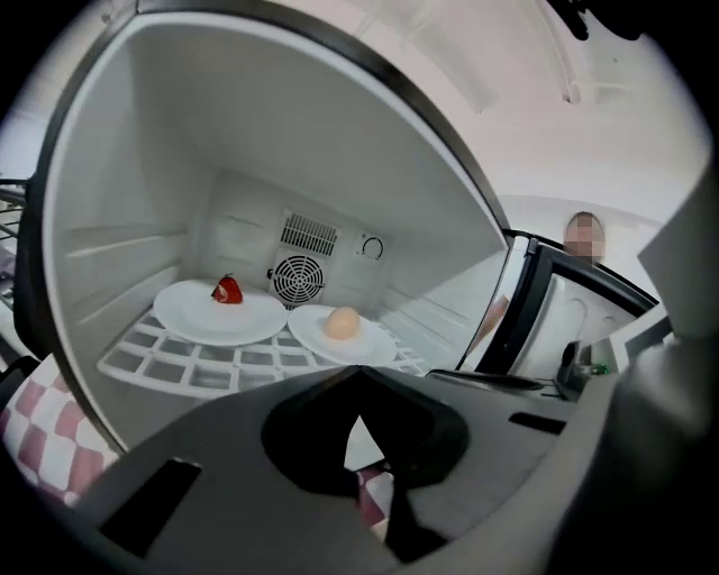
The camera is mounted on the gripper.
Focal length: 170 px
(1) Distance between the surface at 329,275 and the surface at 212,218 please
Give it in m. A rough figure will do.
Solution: Estimated: 0.20 m.
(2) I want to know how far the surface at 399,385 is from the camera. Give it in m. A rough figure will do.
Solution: Its depth is about 0.08 m.
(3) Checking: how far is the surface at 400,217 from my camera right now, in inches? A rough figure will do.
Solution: 8 in from the camera.
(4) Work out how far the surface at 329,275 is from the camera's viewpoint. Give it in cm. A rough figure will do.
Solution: Somewhere near 30 cm.
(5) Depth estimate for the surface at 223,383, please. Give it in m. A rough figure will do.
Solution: Close to 0.09 m.
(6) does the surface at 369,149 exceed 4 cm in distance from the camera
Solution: Yes.
